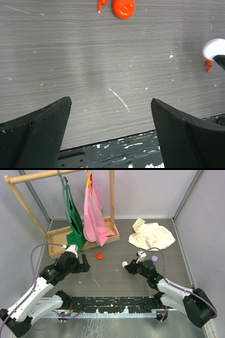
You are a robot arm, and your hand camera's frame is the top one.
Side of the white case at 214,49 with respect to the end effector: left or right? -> Right.
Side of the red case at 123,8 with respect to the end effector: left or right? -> Right.
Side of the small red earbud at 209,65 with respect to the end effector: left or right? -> Right.
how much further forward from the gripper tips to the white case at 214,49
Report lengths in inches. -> 6.3 in.
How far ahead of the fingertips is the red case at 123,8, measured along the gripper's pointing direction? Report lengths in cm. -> 22.2 cm.
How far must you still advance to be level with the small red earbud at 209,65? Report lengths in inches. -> 8.1 in.
